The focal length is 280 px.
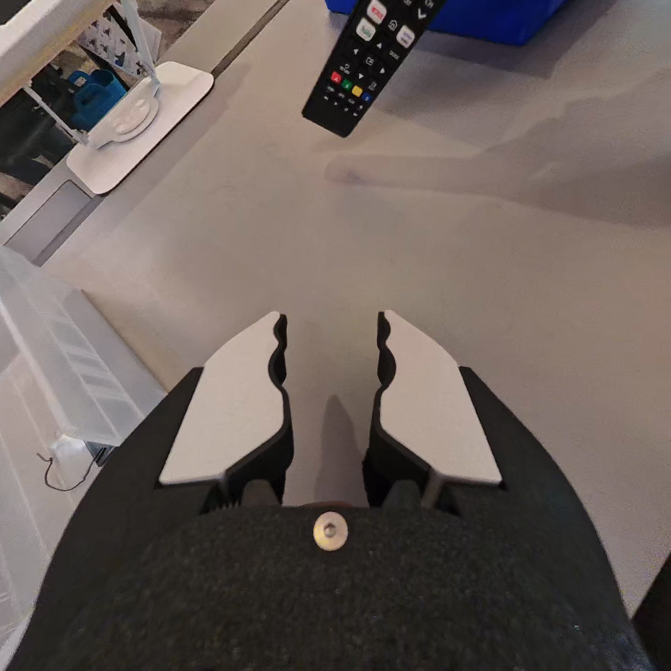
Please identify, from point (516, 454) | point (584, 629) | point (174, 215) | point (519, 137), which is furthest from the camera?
point (174, 215)

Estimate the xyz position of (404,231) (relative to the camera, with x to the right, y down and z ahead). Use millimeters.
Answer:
(54, -82, 220)

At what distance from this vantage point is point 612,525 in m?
0.13

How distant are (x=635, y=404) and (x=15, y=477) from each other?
458mm

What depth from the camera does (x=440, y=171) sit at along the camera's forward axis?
229 mm

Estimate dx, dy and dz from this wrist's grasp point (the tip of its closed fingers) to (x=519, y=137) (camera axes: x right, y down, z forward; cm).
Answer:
(14.4, -14.4, 7.5)

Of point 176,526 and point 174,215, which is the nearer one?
point 176,526

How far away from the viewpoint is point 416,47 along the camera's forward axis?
288mm

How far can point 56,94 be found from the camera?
1.19 m

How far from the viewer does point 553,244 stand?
0.604ft

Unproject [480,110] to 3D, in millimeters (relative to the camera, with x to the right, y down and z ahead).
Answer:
(122, -190, 237)

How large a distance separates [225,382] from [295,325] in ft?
0.45

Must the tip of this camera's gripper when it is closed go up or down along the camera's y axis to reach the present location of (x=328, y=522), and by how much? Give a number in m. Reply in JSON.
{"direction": "down", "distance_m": 0.044}

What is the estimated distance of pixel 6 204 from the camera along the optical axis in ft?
5.55

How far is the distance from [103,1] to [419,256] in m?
0.39

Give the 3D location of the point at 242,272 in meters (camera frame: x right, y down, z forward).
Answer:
(-0.084, -0.057, 0.255)

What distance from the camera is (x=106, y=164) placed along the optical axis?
1.271 ft

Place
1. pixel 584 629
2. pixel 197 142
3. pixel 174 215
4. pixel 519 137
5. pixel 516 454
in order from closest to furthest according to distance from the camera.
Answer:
pixel 584 629, pixel 516 454, pixel 519 137, pixel 174 215, pixel 197 142

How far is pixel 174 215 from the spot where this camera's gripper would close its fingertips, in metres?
0.27

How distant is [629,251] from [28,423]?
0.49m

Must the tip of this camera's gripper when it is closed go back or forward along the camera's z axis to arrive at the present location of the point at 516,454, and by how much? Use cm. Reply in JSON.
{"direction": "back", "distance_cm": 7.8}

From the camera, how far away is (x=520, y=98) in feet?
0.75

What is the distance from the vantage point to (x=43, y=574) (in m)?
0.21

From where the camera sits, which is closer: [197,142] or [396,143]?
[396,143]

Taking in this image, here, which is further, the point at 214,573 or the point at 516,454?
the point at 516,454

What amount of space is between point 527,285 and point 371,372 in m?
0.11

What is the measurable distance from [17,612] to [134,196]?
0.40 meters
